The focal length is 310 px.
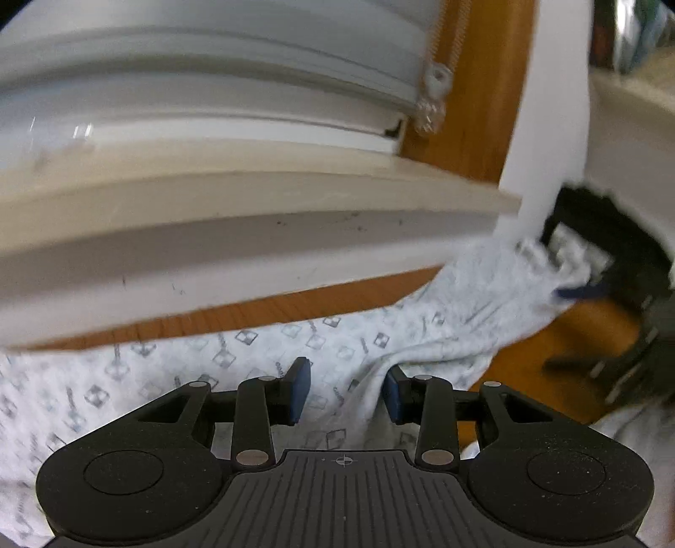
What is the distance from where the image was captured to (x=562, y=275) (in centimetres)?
44.2

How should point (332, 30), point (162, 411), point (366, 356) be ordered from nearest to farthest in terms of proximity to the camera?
point (162, 411), point (366, 356), point (332, 30)

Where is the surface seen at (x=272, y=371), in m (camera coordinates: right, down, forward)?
(-0.037, 0.046, 0.157)

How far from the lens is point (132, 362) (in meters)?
0.117

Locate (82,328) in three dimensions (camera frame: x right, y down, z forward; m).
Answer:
(-0.174, 0.030, 0.155)

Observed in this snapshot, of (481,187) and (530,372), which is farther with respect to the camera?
(481,187)

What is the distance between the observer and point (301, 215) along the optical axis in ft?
0.743

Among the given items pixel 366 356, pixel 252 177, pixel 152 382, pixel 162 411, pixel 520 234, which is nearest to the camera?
pixel 162 411

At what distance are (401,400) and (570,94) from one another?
652 mm

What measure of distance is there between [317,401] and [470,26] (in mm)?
389

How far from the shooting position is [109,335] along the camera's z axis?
0.537ft

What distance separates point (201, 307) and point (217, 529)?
0.636 ft

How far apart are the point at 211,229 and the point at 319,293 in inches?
4.31

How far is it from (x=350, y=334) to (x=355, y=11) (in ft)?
0.944

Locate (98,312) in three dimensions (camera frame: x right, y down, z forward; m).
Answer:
(-0.161, 0.019, 0.160)

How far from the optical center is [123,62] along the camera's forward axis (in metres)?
0.140

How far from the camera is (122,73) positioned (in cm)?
14.7

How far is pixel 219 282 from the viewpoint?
0.211m

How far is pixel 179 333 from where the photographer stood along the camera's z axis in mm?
187

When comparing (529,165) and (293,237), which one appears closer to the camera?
(293,237)

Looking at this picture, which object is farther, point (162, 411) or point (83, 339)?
point (83, 339)

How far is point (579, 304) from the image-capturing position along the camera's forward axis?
1.224 ft

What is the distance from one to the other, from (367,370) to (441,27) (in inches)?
14.40
